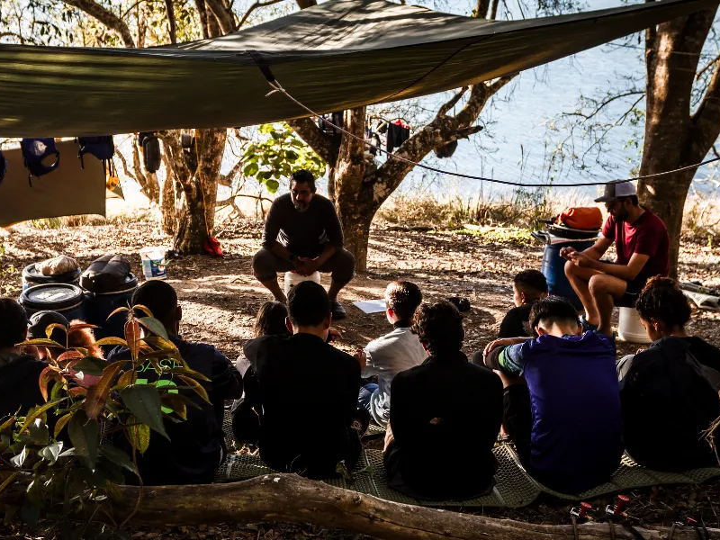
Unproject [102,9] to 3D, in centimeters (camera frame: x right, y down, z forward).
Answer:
(-218, -220, 606)

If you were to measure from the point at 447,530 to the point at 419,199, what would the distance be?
7545mm

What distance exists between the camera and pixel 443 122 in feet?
19.5

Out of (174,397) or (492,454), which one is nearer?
(174,397)

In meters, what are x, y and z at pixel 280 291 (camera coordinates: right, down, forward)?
(-0.52, 0.14, 4.77)

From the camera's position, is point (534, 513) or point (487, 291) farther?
point (487, 291)

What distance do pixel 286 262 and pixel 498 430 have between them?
2.50 metres

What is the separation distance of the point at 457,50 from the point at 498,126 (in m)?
32.4

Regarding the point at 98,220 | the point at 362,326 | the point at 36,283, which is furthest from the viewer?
the point at 98,220

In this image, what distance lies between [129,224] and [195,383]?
8229 mm

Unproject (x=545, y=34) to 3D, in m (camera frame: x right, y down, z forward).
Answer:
(0.72, -0.91, 2.87)

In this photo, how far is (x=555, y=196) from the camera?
31.0ft

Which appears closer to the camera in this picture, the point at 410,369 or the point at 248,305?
the point at 410,369

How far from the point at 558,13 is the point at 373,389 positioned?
17.2 feet

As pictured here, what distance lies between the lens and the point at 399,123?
7.08 meters

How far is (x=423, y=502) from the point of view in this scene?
2470mm

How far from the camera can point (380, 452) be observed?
9.41 feet

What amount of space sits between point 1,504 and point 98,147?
15.6ft

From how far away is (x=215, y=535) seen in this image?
2.33 m

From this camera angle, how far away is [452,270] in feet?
21.5

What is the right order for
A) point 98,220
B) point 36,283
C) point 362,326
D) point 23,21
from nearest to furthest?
point 36,283, point 362,326, point 23,21, point 98,220

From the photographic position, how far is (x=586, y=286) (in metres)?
4.44

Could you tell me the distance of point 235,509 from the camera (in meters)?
1.98
